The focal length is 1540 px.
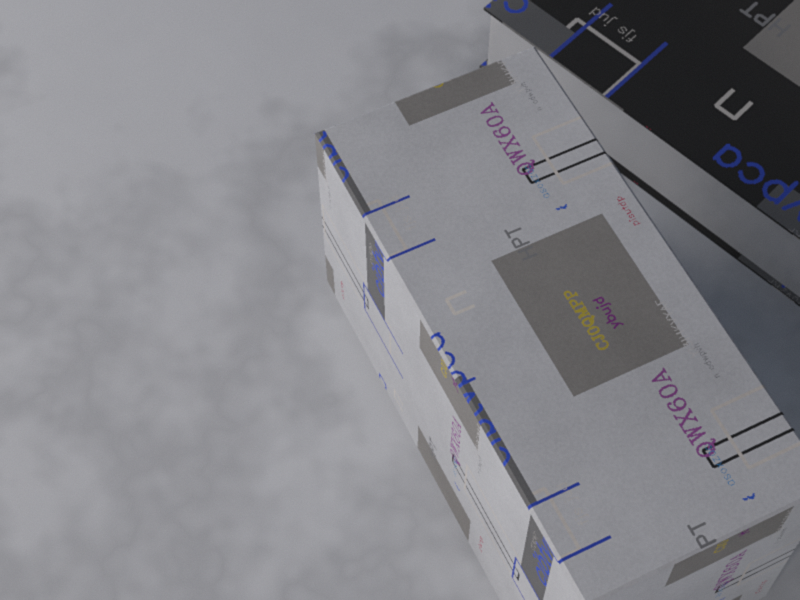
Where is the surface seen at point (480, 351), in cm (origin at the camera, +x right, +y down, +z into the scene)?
(1.8, 1.2, 35.0)

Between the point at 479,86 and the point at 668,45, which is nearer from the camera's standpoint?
the point at 479,86

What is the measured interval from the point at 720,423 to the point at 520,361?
0.152 feet

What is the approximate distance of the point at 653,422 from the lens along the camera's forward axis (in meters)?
0.34

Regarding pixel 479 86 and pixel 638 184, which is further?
pixel 638 184

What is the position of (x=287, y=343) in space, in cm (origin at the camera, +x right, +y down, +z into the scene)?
(-3.2, 1.2, 43.5)

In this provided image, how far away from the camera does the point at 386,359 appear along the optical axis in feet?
1.34

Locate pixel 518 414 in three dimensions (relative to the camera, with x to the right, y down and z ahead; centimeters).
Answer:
(2.6, 2.5, 34.2)

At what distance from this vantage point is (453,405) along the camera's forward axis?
0.36 metres

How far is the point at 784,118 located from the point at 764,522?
14.9 centimetres

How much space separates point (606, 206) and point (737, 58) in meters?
0.10

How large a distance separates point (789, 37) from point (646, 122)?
0.178ft

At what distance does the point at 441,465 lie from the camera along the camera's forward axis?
398 mm

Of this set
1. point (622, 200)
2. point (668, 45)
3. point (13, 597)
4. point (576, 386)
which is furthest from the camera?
point (668, 45)

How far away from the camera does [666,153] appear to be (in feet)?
1.45

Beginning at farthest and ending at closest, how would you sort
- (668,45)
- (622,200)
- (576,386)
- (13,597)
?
(668,45), (13,597), (622,200), (576,386)

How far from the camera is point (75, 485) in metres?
0.41

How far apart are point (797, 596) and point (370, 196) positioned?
152mm

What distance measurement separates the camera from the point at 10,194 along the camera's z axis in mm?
460

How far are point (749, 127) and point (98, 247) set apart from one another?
191 mm

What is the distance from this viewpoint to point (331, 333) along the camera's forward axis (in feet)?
1.43

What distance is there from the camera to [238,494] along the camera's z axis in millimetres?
412

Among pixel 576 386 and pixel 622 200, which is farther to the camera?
pixel 622 200
